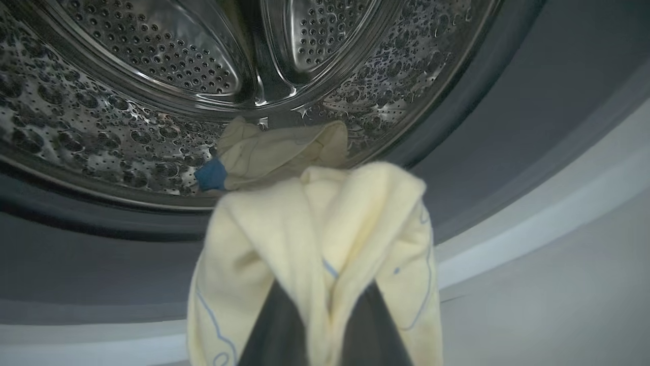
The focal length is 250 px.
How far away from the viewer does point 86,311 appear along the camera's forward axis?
0.135m

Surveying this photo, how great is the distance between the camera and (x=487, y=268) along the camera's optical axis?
19.8cm

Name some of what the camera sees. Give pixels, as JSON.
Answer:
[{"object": "steel drum", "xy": [127, 126]}, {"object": "clothes", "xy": [273, 152]}, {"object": "cream-yellow garment", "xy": [325, 229]}]

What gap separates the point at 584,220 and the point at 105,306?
30.1cm

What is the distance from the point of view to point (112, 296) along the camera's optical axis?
5.79 inches

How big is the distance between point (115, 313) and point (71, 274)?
0.113 feet

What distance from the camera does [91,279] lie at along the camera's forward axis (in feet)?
0.471

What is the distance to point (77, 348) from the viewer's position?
17.6cm

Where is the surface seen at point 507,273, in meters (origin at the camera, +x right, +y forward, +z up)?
(0.147, 0.194, -0.077)

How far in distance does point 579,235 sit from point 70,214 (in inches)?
13.28

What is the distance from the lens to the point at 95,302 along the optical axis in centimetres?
13.9

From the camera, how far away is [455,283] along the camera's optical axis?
215 mm

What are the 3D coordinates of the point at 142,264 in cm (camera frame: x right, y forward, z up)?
(-12.6, 16.9, -6.0)

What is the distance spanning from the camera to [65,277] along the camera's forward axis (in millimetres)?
134
